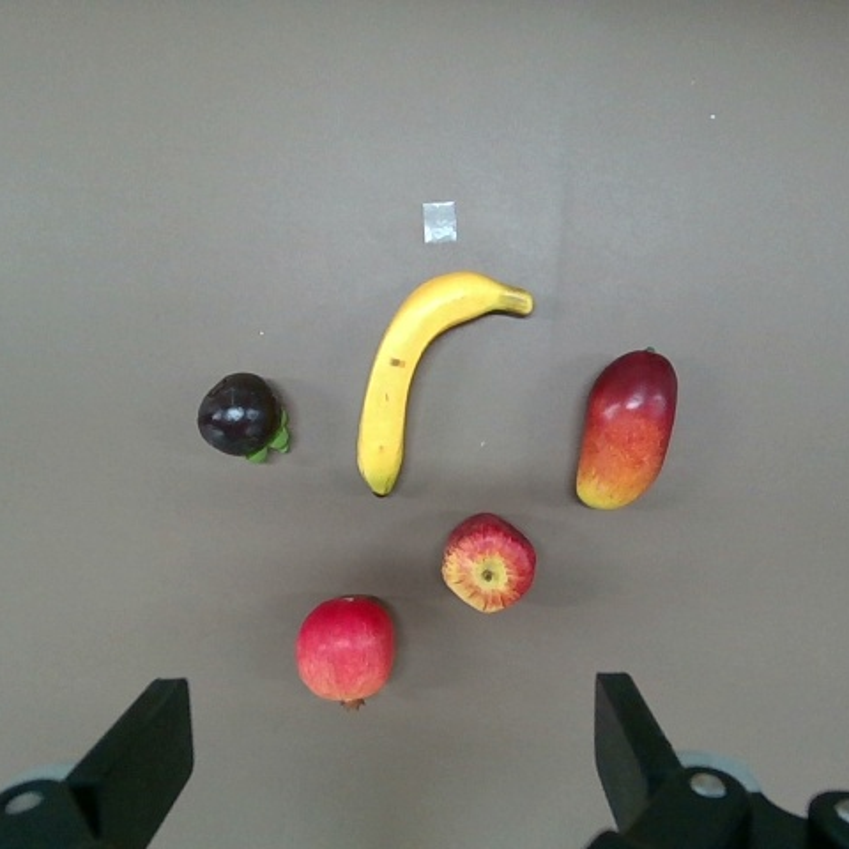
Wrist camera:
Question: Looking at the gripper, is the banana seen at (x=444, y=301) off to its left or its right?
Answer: Right

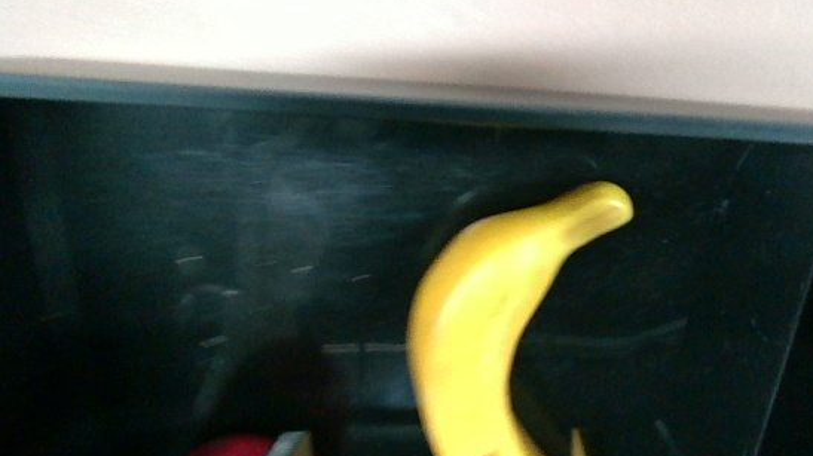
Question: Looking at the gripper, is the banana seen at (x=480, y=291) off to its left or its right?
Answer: Right

